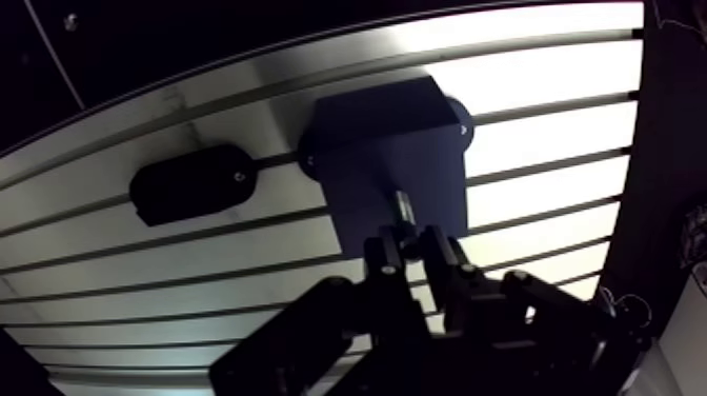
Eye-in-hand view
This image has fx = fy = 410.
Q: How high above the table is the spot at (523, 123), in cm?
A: Its height is 0.0 cm.
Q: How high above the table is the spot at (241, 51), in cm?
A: It's 0.0 cm up.
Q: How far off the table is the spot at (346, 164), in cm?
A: It's 7.0 cm up.
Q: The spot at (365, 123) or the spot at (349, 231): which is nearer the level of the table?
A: The spot at (365, 123) is lower.
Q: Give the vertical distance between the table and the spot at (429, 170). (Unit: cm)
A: It's 7.0 cm up.
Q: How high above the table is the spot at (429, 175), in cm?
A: It's 7.0 cm up.
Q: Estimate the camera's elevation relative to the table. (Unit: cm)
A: The camera is at 24.0 cm.
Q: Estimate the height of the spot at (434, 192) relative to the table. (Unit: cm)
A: Its height is 7.0 cm.
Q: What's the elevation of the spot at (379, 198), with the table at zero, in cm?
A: Its height is 7.0 cm.
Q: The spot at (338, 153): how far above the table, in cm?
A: Its height is 7.0 cm.
